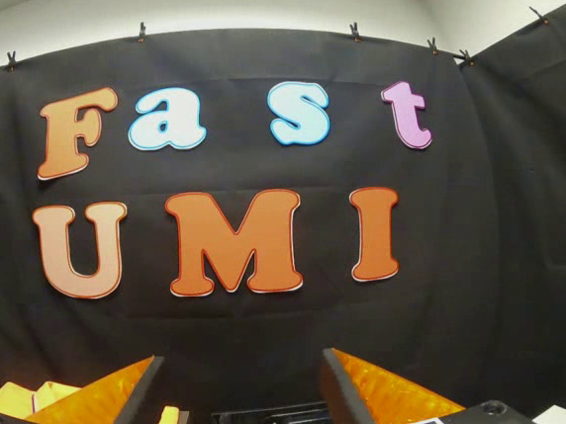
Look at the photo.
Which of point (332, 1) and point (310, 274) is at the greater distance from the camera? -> Point (332, 1)
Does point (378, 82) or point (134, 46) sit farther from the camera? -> Point (378, 82)
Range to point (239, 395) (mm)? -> About 816 mm
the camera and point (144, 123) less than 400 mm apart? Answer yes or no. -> No
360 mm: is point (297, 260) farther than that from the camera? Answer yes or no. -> Yes
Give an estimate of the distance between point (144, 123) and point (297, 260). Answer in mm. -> About 654 mm
